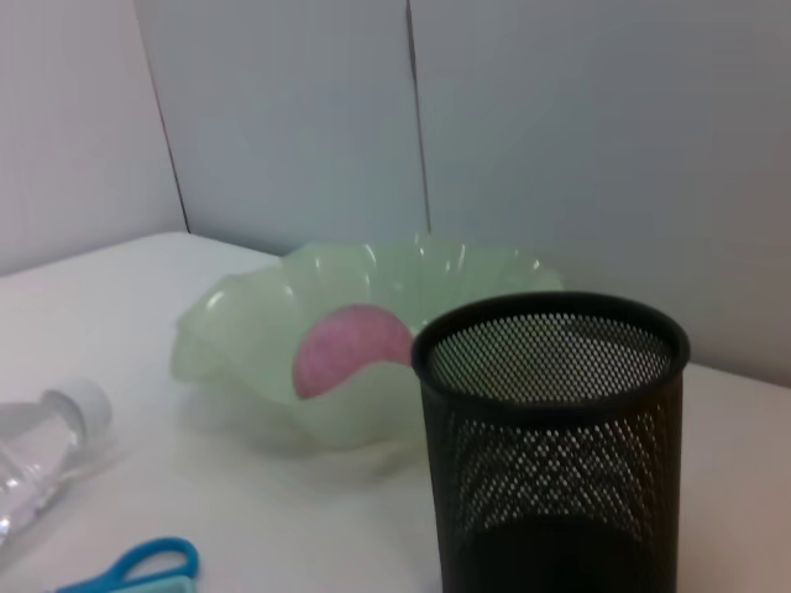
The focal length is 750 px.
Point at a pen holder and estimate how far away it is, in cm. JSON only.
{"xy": [550, 389], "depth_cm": 27.7}
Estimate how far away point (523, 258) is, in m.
0.46
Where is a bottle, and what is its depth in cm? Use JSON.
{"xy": [45, 433], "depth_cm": 34.6}
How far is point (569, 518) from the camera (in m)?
0.21
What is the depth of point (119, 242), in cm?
83.1
